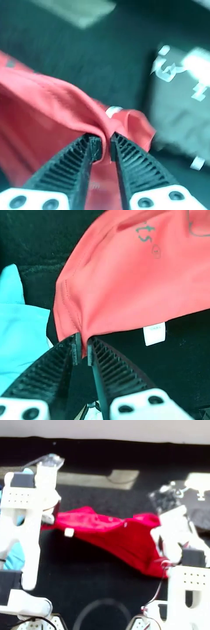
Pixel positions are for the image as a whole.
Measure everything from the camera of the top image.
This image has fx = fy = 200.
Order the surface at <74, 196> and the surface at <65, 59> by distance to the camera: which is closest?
The surface at <74, 196>.
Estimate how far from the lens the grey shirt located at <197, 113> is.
26.7 cm.
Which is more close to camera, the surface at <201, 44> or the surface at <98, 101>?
The surface at <98, 101>.
